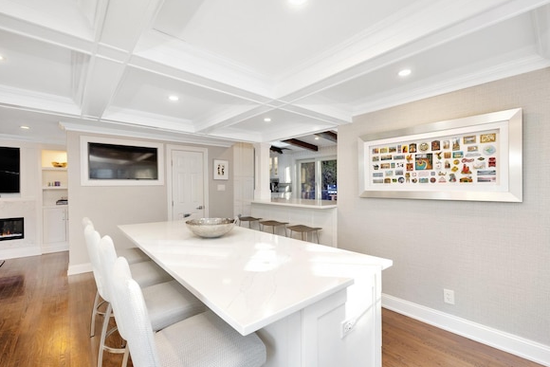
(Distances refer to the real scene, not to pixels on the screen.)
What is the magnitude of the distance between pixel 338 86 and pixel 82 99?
98.2 inches

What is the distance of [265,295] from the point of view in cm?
102

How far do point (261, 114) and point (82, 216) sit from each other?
3071 millimetres

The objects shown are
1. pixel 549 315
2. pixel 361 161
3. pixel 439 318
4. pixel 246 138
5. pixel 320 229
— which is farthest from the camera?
pixel 246 138

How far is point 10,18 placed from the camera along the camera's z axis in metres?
1.38

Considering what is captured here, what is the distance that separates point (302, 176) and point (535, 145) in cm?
628

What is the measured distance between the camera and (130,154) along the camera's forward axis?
4.26 meters

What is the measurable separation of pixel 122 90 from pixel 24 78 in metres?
0.77

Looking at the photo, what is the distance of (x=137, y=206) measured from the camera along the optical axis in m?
4.31

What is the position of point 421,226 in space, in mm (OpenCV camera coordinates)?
(1436, 417, 2450)

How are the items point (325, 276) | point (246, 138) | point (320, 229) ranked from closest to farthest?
point (325, 276) < point (320, 229) < point (246, 138)

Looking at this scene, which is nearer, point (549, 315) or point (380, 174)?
point (549, 315)

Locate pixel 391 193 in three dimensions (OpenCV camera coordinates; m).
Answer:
(1.22, 0.11, 2.65)

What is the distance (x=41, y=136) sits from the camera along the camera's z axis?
4764 millimetres

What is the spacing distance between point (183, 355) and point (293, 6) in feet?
5.91

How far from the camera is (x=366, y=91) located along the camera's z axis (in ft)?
8.35

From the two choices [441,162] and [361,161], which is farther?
[361,161]

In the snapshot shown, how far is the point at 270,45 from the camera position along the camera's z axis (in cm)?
184

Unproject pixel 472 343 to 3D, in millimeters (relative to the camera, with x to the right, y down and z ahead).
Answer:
(1633, 1321, 2046)

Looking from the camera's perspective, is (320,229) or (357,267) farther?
(320,229)

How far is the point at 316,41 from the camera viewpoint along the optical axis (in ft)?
5.81

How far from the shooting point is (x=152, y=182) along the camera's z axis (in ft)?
14.6

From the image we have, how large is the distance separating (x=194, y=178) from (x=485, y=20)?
4532 millimetres
